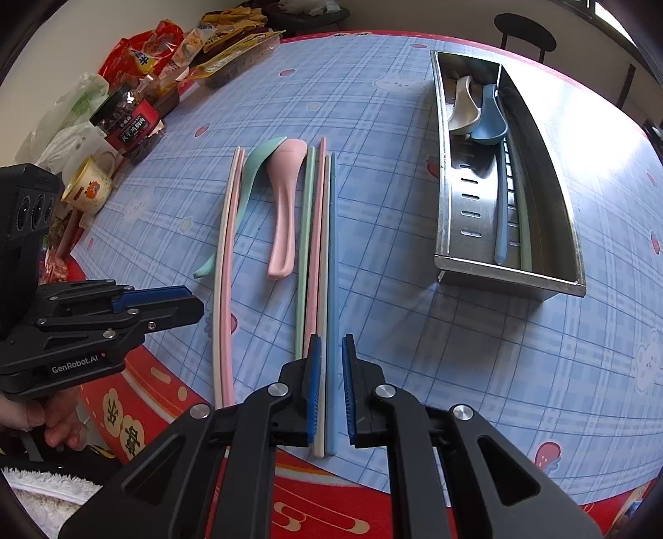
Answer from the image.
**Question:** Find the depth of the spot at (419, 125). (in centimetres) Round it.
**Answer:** Approximately 20 cm.

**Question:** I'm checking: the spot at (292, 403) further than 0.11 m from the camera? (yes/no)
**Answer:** No.

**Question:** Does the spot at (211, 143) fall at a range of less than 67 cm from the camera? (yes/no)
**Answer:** Yes.

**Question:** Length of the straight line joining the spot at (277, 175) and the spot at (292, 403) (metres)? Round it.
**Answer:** Approximately 0.17 m.

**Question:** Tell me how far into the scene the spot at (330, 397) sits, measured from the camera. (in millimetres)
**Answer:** Approximately 139 mm.

